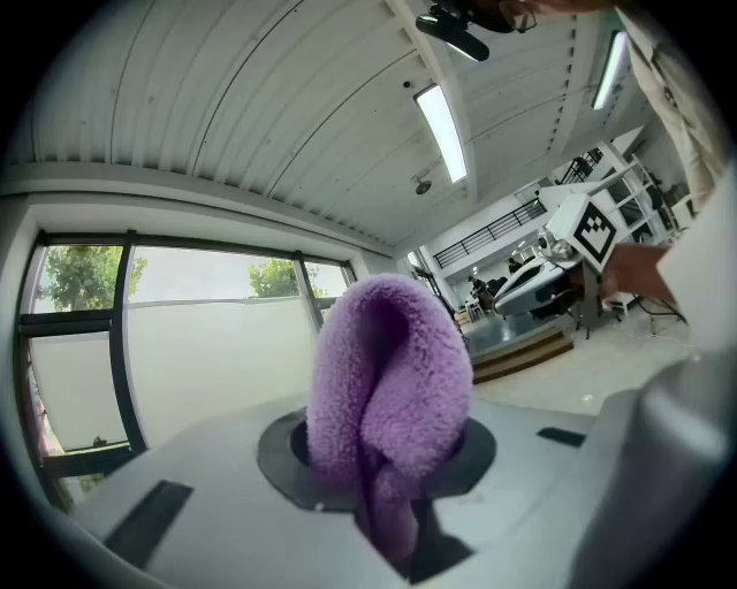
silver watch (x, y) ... Not visible
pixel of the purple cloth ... [386, 379]
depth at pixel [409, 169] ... 1.80 m
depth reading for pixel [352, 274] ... 2.78 m
